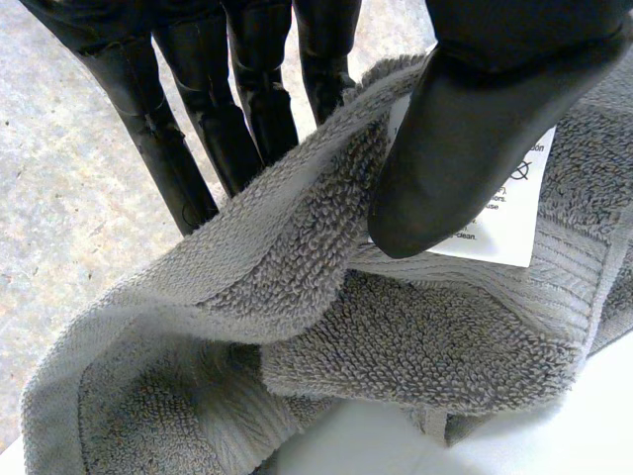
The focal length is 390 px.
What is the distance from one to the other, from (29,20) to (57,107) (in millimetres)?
116

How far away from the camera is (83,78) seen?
1.833 ft

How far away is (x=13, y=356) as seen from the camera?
0.522 meters

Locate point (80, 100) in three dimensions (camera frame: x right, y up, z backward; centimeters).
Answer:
(-34.3, 20.3, -55.7)

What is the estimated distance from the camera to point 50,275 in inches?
21.36

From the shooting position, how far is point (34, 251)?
532 mm

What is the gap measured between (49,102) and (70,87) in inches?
1.40

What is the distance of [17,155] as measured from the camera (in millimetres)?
520

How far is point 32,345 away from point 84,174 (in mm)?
250

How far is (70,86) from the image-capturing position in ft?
1.806

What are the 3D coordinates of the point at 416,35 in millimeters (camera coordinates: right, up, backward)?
(234, 484, -907)

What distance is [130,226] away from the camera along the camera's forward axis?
23.43 inches

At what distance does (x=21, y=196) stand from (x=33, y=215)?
0.093 ft

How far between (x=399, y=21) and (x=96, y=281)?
32.21 inches

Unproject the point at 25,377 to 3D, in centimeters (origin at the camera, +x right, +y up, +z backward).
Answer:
(-40.3, -18.9, -53.0)

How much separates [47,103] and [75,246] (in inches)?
8.01

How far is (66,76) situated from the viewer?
21.57 inches

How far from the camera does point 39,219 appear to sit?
1.754 feet
